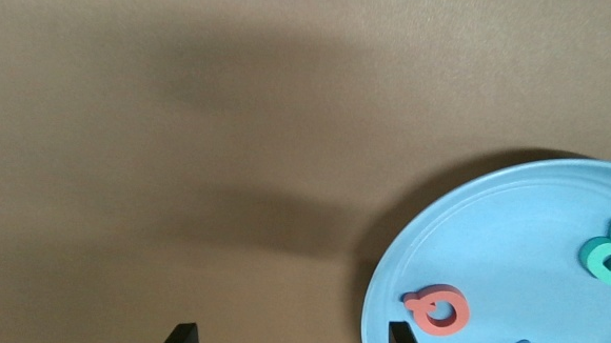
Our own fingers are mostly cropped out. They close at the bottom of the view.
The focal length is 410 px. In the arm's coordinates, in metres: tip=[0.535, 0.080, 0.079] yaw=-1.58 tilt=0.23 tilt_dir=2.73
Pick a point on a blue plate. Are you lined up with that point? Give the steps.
Blue plate: pixel (501, 239)
Going straight down, the gripper lands at: (313, 241)
Offset right in the picture ≈ 0.108 m
Offset up in the picture ≈ 0.006 m
Picture right, in the arm's axes = (cos(yaw), sin(yaw)) = (cos(-1.58), sin(-1.58)) = (-0.009, -1.000)
Picture up, in the arm's axes = (-sin(yaw), cos(yaw)) = (1.000, -0.009)
Move = offset right * picture right + offset up * picture up = 0.108 * (-0.009, -1.000) + 0.006 * (1.000, -0.009) = (0.005, -0.108) m
New position = tip + move = (0.535, 0.080) + (0.005, -0.108) = (0.540, -0.028) m
Length of the move = sqrt(0.005^2 + (-0.108)^2) = 0.108 m
Lined up (within 0.02 m)? 0.108 >= 0.02, so no
